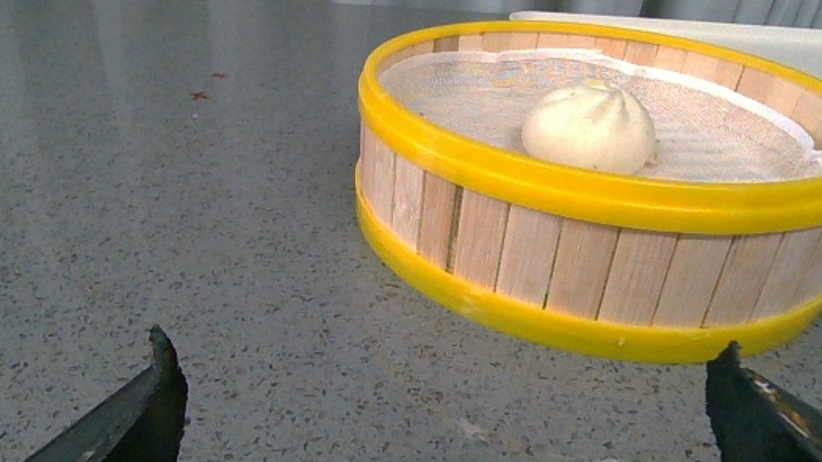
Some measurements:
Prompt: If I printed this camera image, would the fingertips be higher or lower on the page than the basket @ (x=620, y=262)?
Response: Lower.

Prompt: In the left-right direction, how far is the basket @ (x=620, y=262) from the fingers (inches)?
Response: right: 3

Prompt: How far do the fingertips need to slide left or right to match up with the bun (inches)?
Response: right: 3

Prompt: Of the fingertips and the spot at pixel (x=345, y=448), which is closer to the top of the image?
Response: The fingertips.

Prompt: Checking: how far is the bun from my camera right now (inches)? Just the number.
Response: 10

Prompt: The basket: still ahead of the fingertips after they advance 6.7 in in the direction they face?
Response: No.

